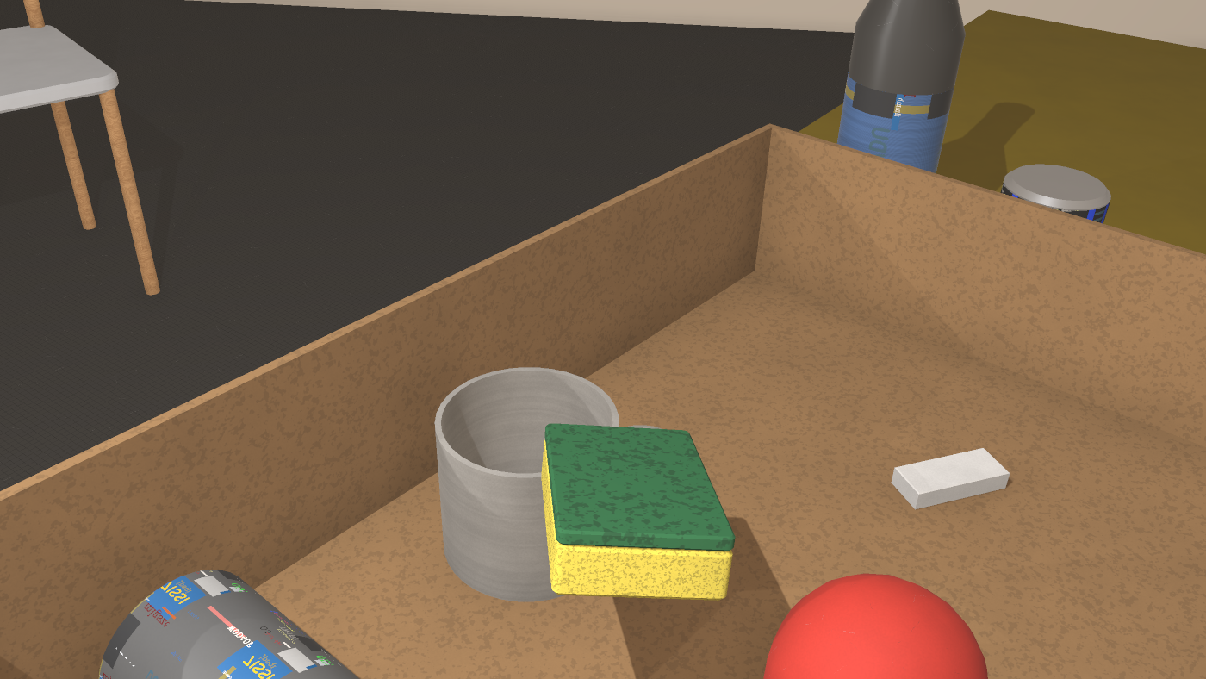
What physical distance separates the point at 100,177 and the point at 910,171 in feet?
8.07

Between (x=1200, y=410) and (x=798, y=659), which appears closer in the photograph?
(x=798, y=659)

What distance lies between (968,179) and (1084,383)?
0.36m

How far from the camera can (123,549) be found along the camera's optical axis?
452mm

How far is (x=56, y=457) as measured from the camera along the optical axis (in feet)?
5.62

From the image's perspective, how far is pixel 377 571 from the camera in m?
0.53

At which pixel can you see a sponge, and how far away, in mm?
(632,514), 393 mm

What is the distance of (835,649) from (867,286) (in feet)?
1.41

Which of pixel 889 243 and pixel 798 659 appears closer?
pixel 798 659

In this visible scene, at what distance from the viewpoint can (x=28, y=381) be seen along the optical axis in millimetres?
1893

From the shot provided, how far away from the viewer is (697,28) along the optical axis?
3906 millimetres

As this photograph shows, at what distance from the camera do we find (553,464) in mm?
428

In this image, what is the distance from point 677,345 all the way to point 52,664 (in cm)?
42.0

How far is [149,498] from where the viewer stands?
45.3 cm

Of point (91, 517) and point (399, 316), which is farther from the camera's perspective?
point (399, 316)

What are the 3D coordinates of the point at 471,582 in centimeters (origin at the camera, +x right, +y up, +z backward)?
(-6.6, -12.1, -52.5)

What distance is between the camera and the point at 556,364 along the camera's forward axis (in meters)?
0.66

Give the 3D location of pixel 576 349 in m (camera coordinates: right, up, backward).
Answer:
(-0.017, -0.006, -0.666)
